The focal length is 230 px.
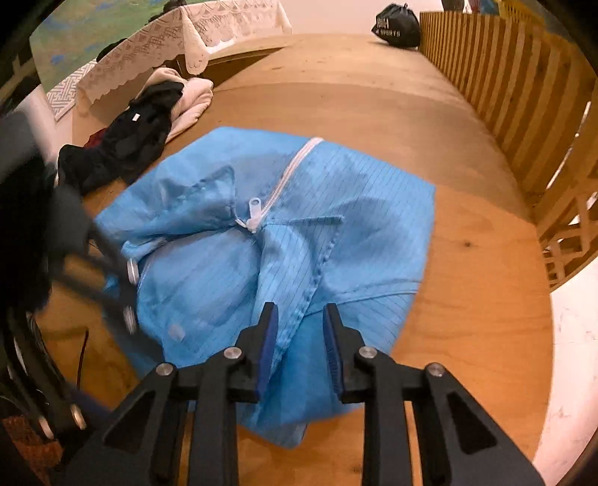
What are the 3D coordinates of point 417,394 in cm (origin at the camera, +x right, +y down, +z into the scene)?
(4.1, 5.2, 6.1)

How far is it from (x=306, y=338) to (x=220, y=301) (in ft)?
0.198

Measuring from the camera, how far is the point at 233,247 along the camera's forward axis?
6.24 inches

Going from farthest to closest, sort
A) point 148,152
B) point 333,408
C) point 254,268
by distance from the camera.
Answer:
point 148,152
point 254,268
point 333,408

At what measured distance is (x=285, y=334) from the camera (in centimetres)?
11.7

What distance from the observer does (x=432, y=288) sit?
0.158m

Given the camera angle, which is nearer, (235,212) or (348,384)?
(348,384)

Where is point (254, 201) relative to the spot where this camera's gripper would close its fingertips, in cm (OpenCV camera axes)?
(-3.6, -7.2, 3.4)

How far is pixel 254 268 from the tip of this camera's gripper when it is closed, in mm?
44

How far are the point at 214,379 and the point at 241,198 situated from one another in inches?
5.30

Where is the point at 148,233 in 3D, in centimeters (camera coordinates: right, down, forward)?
(-13.2, -1.4, 16.5)

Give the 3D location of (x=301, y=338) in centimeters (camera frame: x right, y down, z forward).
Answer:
(0.0, 4.9, 11.9)

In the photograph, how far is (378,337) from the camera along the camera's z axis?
0.363 feet

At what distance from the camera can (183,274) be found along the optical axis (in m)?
0.151

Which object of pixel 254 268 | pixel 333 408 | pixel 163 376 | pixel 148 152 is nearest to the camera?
pixel 163 376

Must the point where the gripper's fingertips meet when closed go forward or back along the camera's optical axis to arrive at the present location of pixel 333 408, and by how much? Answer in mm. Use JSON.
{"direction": "back", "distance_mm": 33}

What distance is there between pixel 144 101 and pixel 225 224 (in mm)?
358

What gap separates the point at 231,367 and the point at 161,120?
0.424 m

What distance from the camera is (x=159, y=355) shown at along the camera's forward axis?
0.427 ft

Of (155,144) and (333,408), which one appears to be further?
(155,144)

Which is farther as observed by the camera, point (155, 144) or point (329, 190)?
point (155, 144)

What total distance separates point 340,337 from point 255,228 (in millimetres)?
98

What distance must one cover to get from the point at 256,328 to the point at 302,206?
9.1cm

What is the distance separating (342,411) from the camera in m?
0.096

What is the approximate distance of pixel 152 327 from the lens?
0.137 m

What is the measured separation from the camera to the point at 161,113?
0.303 meters

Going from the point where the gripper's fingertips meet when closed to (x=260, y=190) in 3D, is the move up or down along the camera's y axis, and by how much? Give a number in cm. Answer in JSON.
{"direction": "up", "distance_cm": 8.1}
